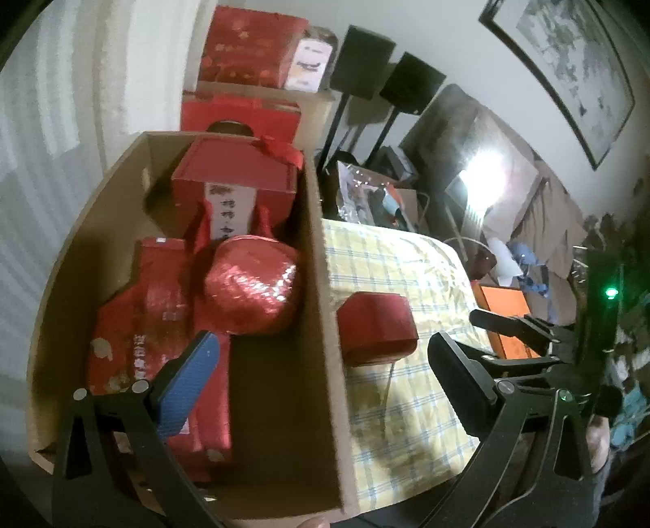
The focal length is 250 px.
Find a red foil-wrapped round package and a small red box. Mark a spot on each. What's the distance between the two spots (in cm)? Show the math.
Red foil-wrapped round package: pixel (251, 281), depth ≈ 19.3 cm
Small red box: pixel (231, 173), depth ≈ 22.4 cm
Offset in the image plane ≈ 10.8 cm
Depth offset = 22.4 − 19.3 = 3.1 cm
Total distance = √(offset in the image plane² + depth offset²) = √(10.8² + 3.1²) = 11.2 cm
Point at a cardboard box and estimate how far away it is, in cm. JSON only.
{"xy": [292, 473], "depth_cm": 17.6}
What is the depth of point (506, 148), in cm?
81.0
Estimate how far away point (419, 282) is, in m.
0.40
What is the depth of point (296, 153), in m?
0.26
